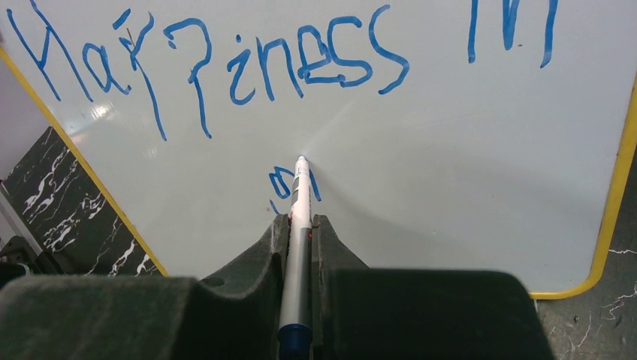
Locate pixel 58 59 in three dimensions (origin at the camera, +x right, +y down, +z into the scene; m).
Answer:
(-0.164, -0.078, 0.202)

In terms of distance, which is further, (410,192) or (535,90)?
(410,192)

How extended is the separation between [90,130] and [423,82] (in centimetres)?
22.4

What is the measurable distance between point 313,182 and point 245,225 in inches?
2.83

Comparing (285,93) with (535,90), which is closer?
(535,90)

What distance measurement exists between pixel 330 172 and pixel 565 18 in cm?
13.1

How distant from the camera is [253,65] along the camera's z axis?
0.175 m

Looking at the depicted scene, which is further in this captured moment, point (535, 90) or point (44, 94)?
point (44, 94)

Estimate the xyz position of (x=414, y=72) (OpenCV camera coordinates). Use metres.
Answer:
(0.046, -0.054, 0.157)

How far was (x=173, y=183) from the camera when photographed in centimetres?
23.9

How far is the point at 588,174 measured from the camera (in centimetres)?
16.3

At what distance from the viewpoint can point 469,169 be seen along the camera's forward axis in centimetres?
17.7

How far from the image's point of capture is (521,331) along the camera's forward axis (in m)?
0.031

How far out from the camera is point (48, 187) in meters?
0.520

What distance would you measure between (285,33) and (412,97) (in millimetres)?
71

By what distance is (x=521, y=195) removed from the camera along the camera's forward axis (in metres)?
0.178

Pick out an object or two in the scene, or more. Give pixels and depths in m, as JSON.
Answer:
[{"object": "board", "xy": [450, 165], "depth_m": 0.179}, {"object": "white marker", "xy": [299, 202], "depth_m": 0.150}]

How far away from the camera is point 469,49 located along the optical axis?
0.477 ft
